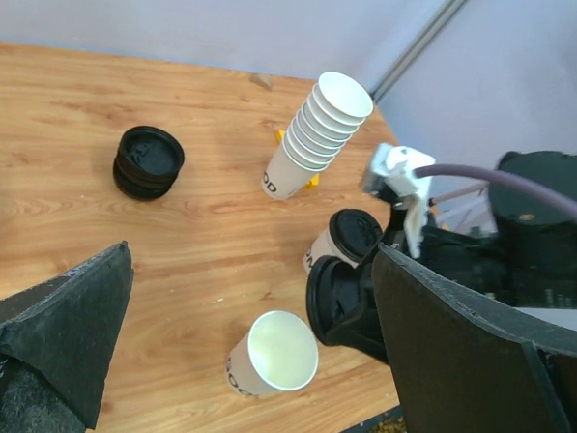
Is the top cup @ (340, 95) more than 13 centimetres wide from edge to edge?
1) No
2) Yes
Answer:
1
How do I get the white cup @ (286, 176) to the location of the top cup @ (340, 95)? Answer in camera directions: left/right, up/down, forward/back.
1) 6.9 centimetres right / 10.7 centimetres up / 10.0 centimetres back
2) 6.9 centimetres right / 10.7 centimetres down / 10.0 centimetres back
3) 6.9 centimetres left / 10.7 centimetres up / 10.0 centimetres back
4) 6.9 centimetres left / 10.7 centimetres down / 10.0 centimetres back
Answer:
1
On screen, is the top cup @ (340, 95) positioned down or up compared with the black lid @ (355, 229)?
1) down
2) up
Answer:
2
